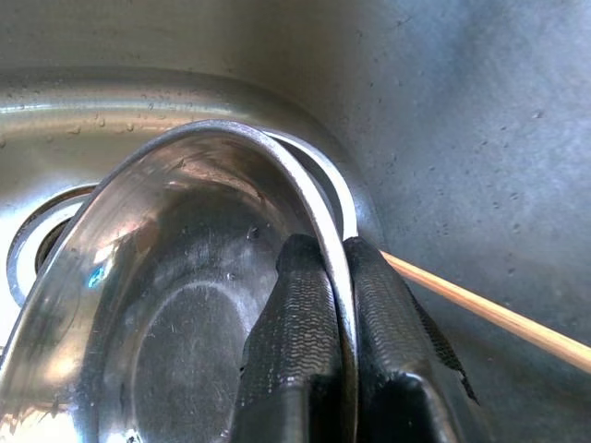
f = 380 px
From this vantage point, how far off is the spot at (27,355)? It's 166 millimetres away.
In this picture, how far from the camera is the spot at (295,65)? 255 millimetres.
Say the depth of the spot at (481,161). Its depth is about 148 millimetres.
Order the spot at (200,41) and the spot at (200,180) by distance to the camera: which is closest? The spot at (200,180).
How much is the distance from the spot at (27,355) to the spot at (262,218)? 127 millimetres or so.
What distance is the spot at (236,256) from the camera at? It's roughly 144 millimetres from the lens.
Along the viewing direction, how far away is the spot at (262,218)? Approximately 137 millimetres.
